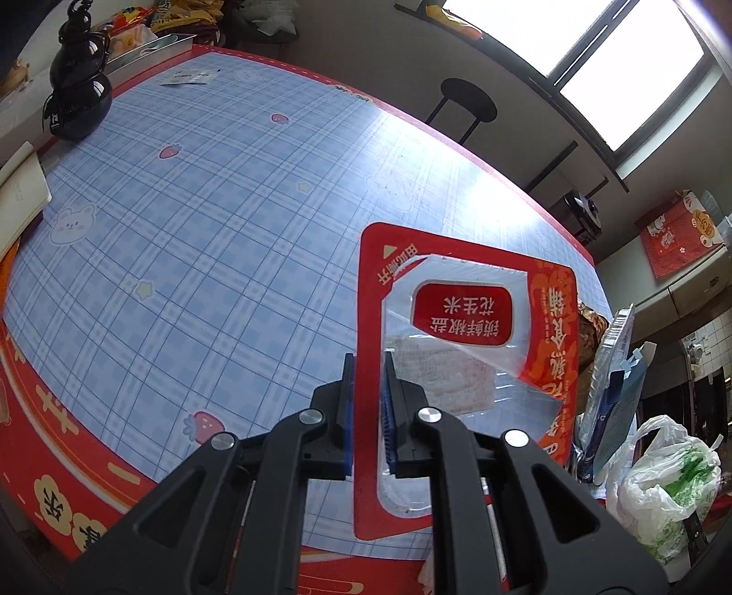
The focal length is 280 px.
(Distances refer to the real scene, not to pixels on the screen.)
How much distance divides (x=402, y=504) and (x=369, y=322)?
0.074m

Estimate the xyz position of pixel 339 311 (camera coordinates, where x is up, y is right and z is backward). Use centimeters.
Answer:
(-1.5, -2.3, -23.6)

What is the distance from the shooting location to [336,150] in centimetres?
33.3

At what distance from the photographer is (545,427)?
119mm

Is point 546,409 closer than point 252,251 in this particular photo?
Yes

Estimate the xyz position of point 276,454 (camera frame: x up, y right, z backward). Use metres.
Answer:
(-0.040, -0.022, -0.059)

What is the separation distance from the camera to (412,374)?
10.4 cm

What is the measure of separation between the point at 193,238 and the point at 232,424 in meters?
0.157

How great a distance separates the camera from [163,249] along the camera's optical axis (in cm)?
19.5

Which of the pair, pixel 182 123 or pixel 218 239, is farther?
pixel 182 123

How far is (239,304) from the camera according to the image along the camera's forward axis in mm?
205

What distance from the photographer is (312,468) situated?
6.2 cm

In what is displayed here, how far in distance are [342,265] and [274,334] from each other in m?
0.091

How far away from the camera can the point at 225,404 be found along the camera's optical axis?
0.169 m

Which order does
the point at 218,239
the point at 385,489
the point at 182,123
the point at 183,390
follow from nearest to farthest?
the point at 385,489 → the point at 183,390 → the point at 218,239 → the point at 182,123

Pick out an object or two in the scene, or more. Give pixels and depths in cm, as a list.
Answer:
- red snack wrapper (462, 320): 11.2 cm

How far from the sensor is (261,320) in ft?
0.679

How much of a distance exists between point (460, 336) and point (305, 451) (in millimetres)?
75
